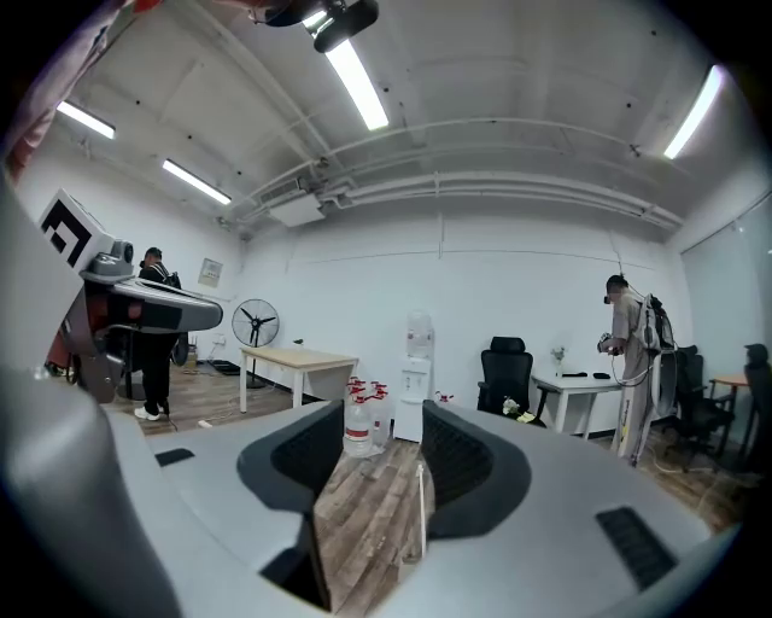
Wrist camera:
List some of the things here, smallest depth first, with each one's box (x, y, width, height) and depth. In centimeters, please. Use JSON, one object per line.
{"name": "clear plastic water jug", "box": [343, 396, 30, 61], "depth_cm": 128.9}
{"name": "light wooden table", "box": [240, 346, 118, 67], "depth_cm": 146.0}
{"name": "black office chair", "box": [478, 337, 55, 77], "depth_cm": 153.3}
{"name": "clear plastic water jug", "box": [370, 389, 21, 58], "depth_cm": 154.3}
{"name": "white water dispenser", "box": [394, 311, 39, 131], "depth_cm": 168.8}
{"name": "clear plastic water jug", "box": [407, 310, 25, 48], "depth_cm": 177.7}
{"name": "black standing fan", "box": [232, 299, 48, 90], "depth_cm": 250.7}

